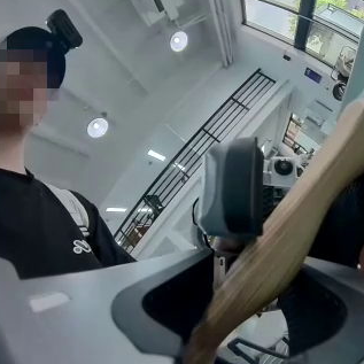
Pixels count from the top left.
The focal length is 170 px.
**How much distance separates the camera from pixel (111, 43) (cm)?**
Close to 379.4 centimeters.

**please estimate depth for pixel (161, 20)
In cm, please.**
Roughly 374.2 centimeters.

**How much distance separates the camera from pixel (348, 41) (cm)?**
Its depth is about 165.4 centimeters.

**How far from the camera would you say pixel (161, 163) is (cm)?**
Looks like 771.3 centimeters.

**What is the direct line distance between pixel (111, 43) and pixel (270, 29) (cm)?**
I get 412.1 centimeters.

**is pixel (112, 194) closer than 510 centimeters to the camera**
Nope

